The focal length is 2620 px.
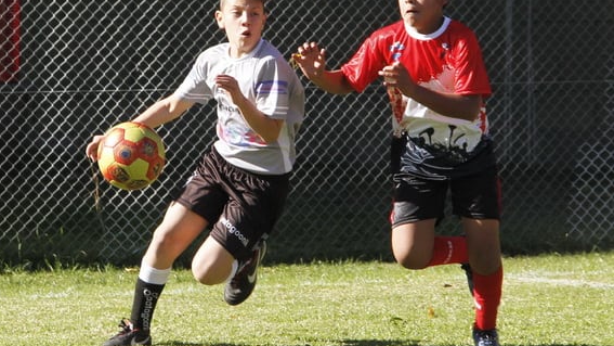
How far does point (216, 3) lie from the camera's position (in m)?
23.2

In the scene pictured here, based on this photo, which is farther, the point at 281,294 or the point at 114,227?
the point at 114,227

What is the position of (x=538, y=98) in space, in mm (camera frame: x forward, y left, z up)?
(24326, -2153, 694)

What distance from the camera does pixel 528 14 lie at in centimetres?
2416

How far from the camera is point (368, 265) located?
1768cm

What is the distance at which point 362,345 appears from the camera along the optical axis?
11768 millimetres

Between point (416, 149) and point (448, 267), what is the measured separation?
6313mm

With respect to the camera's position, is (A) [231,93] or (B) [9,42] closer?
(A) [231,93]

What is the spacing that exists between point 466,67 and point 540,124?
1381 cm

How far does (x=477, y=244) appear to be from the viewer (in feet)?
36.5

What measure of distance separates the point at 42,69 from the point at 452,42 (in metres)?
10.1

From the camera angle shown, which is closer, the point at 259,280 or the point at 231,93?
the point at 231,93

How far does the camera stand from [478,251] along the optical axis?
36.6 feet

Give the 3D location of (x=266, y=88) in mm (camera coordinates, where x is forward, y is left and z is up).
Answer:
(11348, 174, 366)

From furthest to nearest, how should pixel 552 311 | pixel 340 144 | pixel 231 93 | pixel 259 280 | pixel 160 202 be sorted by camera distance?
pixel 340 144 → pixel 160 202 → pixel 259 280 → pixel 552 311 → pixel 231 93

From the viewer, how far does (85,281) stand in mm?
16678

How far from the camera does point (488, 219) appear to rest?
36.4 feet

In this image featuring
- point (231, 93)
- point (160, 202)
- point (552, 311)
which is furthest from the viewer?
point (160, 202)

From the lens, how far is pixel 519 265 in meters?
17.5

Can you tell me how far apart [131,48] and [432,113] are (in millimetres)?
11736

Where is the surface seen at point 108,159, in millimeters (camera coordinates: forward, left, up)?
(11444, 866, 57)

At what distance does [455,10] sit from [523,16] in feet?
3.25

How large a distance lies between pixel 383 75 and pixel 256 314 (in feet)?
11.3
